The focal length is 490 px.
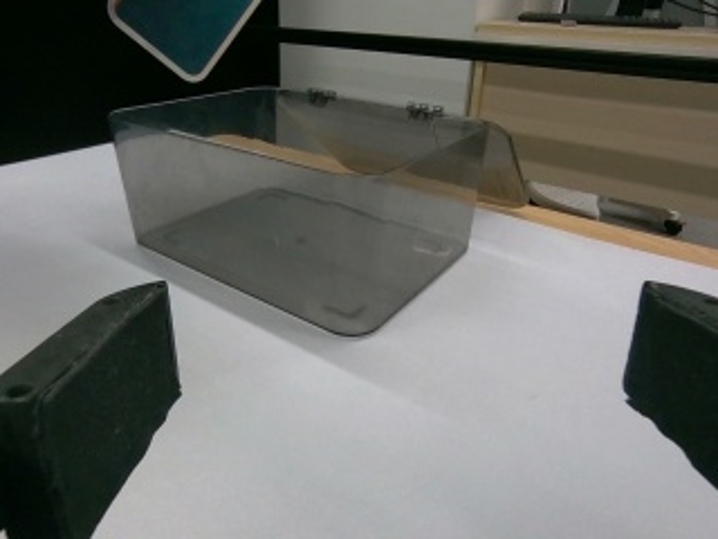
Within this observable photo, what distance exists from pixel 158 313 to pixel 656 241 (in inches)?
19.04

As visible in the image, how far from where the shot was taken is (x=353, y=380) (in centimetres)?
25.3

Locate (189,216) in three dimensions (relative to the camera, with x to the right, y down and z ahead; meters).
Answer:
(-0.112, -0.035, 0.321)

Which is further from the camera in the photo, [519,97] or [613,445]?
[519,97]

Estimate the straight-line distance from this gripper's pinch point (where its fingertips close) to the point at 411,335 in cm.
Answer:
18.0

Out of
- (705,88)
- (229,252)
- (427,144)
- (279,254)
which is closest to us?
(279,254)

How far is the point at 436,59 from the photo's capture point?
1.47m

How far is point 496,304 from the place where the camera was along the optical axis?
322mm

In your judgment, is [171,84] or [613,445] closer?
[613,445]

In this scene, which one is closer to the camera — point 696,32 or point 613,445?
point 613,445

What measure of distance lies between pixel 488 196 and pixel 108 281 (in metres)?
0.34

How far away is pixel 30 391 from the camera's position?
0.06 meters

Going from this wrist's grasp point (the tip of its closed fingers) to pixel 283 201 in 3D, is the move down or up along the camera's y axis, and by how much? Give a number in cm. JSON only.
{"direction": "up", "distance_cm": 4.3}

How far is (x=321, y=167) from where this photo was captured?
0.46 metres

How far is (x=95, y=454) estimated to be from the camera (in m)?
0.07

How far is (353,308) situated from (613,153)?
1306 mm

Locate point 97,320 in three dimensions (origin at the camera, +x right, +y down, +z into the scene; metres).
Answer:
(-0.039, 0.008, 0.072)

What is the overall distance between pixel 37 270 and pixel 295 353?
0.683 feet

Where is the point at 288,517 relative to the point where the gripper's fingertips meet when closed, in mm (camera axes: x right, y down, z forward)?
(-35, 88, 72)

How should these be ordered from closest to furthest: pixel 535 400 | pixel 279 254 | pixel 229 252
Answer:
pixel 535 400, pixel 279 254, pixel 229 252

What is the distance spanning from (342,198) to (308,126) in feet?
0.75

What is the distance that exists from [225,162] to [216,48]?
4.88 inches

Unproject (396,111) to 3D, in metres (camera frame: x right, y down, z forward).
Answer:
(0.030, -0.128, 0.393)

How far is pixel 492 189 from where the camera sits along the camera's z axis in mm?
460

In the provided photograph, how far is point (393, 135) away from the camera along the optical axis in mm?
402

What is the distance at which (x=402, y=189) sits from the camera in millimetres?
256

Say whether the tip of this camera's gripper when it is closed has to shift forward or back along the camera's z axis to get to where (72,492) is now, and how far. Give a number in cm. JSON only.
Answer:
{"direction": "back", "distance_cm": 5.1}
